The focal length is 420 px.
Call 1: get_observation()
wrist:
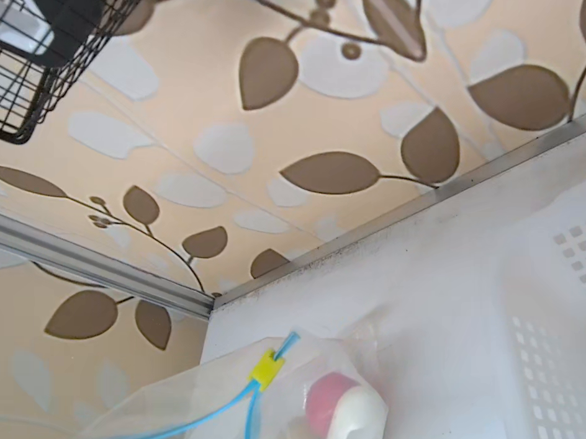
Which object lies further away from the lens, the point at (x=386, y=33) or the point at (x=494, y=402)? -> My answer is the point at (x=386, y=33).
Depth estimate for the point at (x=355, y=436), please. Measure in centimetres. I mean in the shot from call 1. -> The camera is 35.1 cm from the point at (x=355, y=436).
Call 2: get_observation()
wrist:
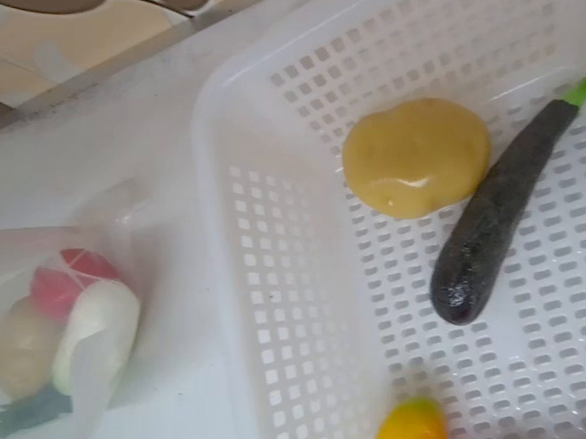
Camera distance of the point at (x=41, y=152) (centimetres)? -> Looks like 54.1 cm.
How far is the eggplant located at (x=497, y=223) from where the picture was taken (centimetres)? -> Maybe 22.2 cm.
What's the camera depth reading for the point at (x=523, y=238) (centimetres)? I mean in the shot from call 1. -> The camera is 24.2 cm from the point at (x=523, y=238).
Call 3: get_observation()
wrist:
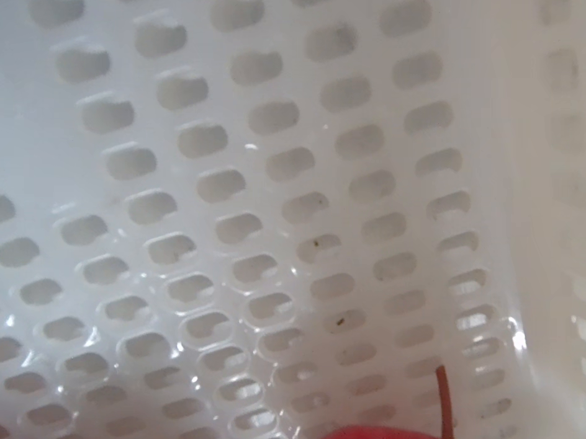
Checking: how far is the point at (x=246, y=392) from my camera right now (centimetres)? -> Maybe 11.2 cm.
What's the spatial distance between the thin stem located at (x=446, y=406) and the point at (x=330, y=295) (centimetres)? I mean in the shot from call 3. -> About 4.4 cm apart.
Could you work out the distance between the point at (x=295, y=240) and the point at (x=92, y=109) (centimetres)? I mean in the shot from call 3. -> It comes to 4.7 cm.
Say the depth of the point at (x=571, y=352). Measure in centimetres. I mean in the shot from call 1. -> 24.2 cm.
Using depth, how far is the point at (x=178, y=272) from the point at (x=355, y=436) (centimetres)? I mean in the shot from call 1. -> About 48.7 cm, straight-line.
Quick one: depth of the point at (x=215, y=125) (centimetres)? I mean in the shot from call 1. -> Depth: 47.4 cm.
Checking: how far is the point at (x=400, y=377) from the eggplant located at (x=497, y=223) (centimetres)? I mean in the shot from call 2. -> Straight line: 12.0 cm.
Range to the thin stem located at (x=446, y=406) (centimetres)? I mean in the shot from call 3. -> 10.4 cm from the camera.
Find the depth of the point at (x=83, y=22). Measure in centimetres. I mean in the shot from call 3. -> About 9.4 cm.
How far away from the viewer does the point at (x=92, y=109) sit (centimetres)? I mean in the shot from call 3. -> Depth: 9.9 cm.
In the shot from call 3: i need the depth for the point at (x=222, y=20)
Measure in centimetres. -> Estimated at 9.1 cm.
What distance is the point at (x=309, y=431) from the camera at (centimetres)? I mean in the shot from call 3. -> It's about 11.3 cm away.
